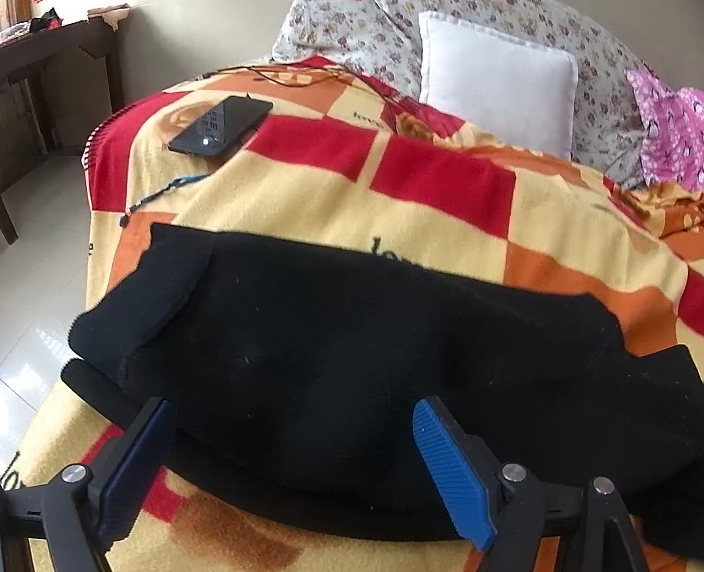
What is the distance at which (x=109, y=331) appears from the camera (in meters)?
0.14

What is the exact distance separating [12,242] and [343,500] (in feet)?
5.23

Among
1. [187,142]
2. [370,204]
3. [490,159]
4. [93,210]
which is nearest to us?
[370,204]

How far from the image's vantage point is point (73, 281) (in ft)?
2.77

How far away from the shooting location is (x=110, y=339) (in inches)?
5.19

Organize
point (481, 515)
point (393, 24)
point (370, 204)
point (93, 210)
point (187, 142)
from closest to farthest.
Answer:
point (481, 515), point (370, 204), point (187, 142), point (93, 210), point (393, 24)

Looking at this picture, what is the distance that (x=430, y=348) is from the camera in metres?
0.17

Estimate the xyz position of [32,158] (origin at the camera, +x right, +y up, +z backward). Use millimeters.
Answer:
(-1965, 873, -1412)

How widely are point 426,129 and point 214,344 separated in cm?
62.3

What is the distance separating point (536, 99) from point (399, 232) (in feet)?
2.11

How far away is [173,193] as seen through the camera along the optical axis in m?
0.38

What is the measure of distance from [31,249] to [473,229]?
1455mm

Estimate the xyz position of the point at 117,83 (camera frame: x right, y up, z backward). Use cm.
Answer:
(-108.0, 103.0, -121.5)

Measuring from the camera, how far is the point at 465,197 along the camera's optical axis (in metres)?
0.27

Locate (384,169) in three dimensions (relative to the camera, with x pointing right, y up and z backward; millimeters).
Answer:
(28, 95, -274)

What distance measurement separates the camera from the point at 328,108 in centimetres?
54.3

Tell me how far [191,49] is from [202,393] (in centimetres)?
155.3

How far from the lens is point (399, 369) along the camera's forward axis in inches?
6.25

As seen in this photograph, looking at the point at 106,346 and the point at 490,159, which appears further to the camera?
the point at 490,159

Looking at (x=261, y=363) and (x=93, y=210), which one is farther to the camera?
(x=93, y=210)

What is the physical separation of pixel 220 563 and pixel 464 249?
243 mm

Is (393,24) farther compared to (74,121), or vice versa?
(74,121)

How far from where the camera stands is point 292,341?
16.4 centimetres
